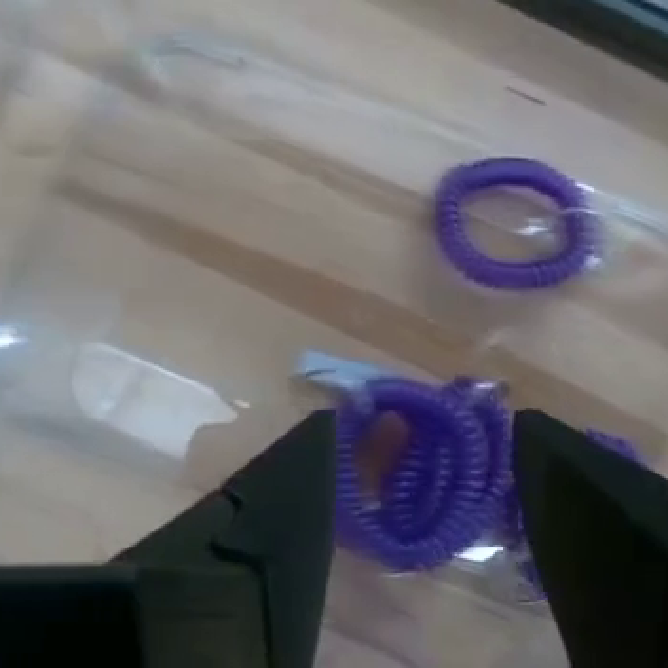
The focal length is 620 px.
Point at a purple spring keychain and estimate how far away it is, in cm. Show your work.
Pixel: (507, 276)
Endpoints: (435, 223), (596, 223)
Size in pixels = 596 − 435 = 161 px
Physical size ≈ 6.0 cm
Distance = focal length × physical size / size in pixels = 620 × 6.0 / 161 = 23.1 cm
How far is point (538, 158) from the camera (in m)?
0.23
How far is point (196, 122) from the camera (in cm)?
22.4
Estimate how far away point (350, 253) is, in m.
0.22
